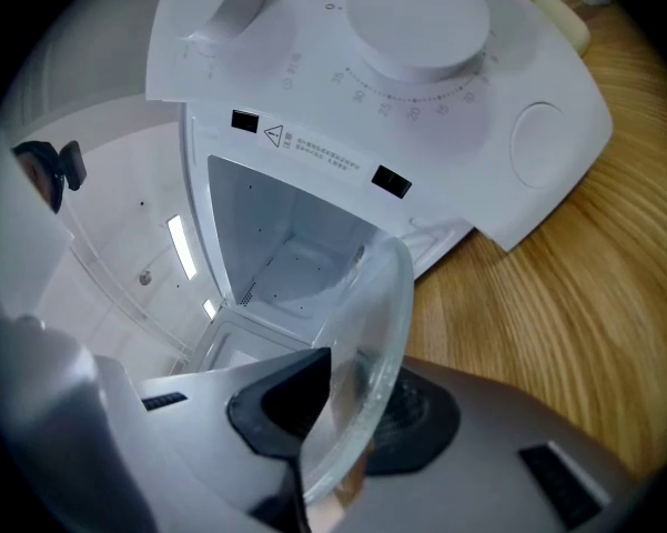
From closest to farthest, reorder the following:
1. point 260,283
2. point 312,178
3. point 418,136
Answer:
point 418,136, point 312,178, point 260,283

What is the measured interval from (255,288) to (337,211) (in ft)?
0.828

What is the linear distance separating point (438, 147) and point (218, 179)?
0.171 m

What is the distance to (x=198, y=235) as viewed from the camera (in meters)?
0.174

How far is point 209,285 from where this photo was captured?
9.67 inches

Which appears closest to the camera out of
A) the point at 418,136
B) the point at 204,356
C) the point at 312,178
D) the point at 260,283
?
the point at 418,136

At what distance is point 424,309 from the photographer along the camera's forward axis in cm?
13.8

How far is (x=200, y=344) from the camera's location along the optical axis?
0.246m

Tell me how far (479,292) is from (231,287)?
1.022 feet

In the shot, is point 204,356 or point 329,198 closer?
point 329,198

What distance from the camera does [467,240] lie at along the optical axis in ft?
0.374

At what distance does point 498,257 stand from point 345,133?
0.122 m

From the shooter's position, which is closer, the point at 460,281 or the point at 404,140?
the point at 404,140

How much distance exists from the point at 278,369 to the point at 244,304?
11.13 inches

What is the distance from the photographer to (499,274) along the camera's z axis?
0.253ft

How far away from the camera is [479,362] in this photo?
0.068 m

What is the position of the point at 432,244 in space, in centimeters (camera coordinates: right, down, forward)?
(7.2, -1.6, 11.0)

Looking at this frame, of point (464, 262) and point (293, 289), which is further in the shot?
point (293, 289)

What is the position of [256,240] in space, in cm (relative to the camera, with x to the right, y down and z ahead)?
(-15.4, -5.2, 32.2)

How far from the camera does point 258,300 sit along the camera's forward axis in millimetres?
324

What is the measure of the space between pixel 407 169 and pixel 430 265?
0.078m

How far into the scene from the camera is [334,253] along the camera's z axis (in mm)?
470

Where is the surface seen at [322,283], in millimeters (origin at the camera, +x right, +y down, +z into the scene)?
(-28, 43, 420)
